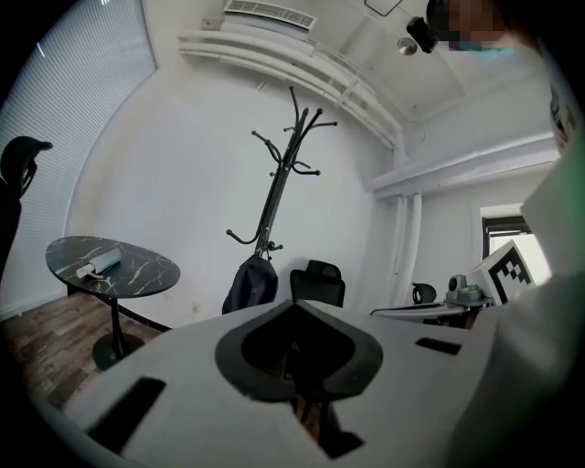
Not the pixel distance, the real one: how far is pixel (310, 261) from pixel (345, 108)? Report lengths in cm. Roughly is fine.
About 177 cm
closer one? pixel (345, 108) / pixel (194, 318)
Pixel (194, 318)
In terms of distance from the camera, by what margin does pixel (347, 188) exceed pixel (310, 261)? Report lengths in cm. Roughly is fine.
About 34 cm
What's the length of the vector from pixel (197, 301) to pixel (347, 188)? Report lengths in cm. Roughly is fine.
About 181 cm
depth from camera for pixel (272, 191)
Report lengths in cm. Roughly is fine.
About 50 cm
Work out how far pixel (197, 301) is from the camera's viewpoint. Report lengths in cm. Roughly is fine.
About 91 cm
